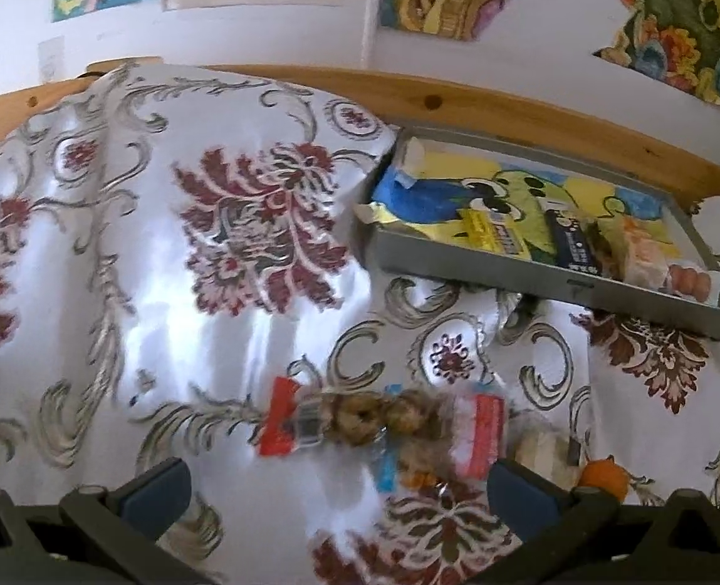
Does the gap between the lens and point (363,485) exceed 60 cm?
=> No
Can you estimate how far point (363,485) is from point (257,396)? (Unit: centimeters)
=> Approx. 8.6 cm
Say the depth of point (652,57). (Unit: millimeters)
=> Approx. 493 mm
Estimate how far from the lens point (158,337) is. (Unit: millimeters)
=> Approx. 246 mm
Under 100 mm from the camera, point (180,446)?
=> No
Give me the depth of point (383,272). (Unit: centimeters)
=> Approx. 38.5 cm
